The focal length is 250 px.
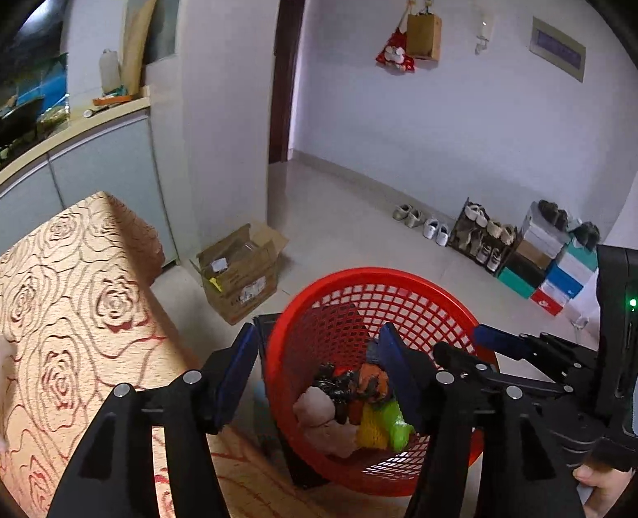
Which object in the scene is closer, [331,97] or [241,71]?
[241,71]

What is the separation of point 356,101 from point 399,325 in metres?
1.791

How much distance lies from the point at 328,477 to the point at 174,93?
77.8cm

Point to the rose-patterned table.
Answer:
(70, 301)

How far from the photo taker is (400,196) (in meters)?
1.763

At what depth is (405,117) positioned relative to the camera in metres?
1.434

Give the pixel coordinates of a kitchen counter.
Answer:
(90,129)

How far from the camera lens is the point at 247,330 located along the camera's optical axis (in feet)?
0.354

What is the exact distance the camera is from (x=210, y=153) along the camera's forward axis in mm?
647

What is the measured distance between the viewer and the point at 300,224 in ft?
4.729

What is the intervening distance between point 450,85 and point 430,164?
0.577 metres

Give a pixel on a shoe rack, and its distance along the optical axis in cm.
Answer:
[484, 235], 128.9 cm

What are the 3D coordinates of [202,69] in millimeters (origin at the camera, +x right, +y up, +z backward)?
(-297, 490, -463)

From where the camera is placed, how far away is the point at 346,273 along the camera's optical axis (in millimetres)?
238

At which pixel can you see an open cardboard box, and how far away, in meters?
[239,268], 0.810 meters

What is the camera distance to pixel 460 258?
1.405m

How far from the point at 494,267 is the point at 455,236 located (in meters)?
0.325

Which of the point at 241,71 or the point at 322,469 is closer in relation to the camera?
the point at 322,469

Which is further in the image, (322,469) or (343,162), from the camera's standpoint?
(343,162)

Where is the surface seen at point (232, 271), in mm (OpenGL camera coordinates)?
(-282, -39, -799)

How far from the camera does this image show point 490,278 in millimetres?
1302

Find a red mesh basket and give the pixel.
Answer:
[398,281]
